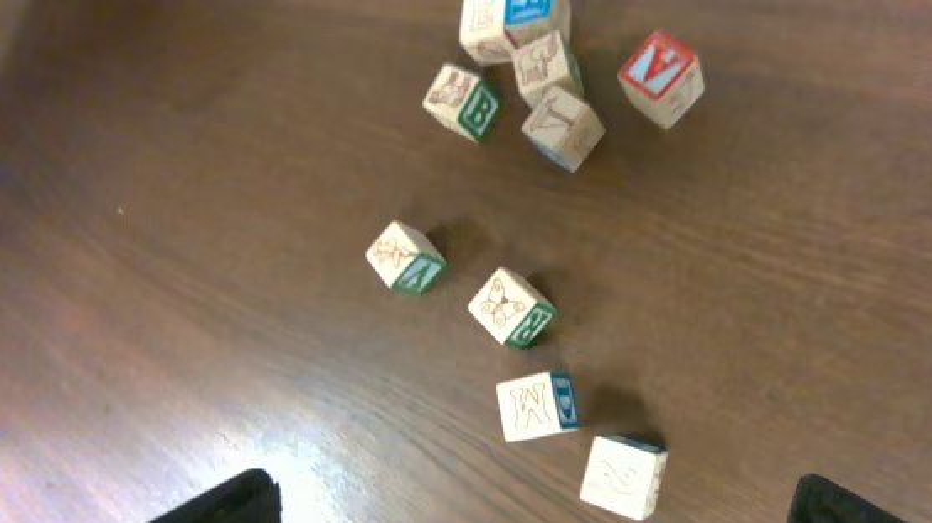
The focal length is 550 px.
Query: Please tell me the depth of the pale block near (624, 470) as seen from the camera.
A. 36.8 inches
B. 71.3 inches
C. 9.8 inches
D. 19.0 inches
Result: C
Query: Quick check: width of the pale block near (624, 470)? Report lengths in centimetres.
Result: 3.2 centimetres
